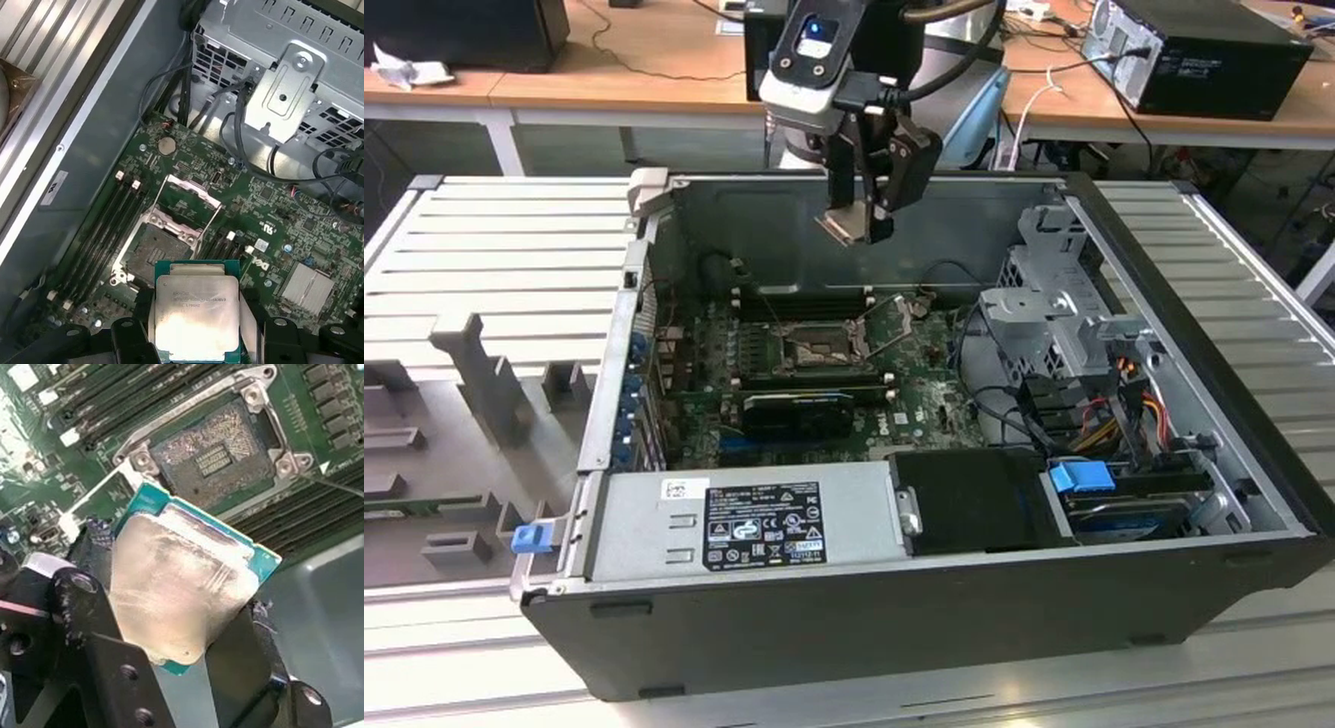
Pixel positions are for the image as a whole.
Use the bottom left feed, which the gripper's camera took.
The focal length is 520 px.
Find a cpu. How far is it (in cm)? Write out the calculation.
Location: (178, 590)
Edges: (112, 547), (232, 617)
Size in the image = sqrt((232 - 112)^2 + (617 - 547)^2) = 139 px
True size: about 4.1 cm
Distance = focal length * true size / size in the image = 520 * 4.1 / 139 = 15.3 cm
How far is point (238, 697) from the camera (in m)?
0.133
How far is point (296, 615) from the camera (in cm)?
31.2
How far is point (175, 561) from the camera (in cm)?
14.0
